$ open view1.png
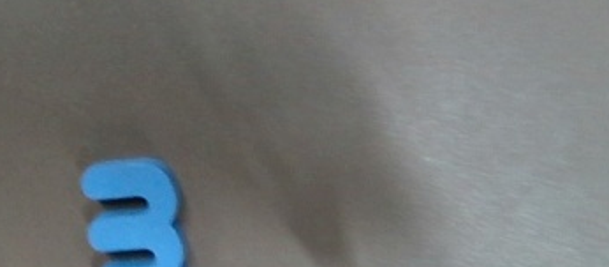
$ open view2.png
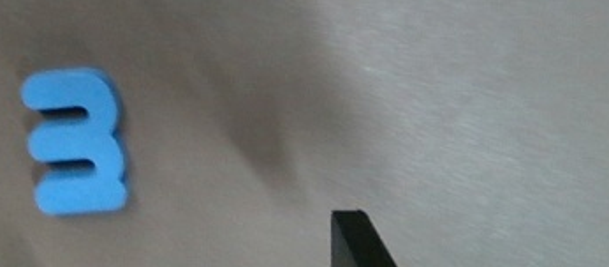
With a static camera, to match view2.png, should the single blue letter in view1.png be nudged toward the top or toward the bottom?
toward the top
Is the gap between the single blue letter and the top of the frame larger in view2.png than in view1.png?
no
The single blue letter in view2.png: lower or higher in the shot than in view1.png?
higher
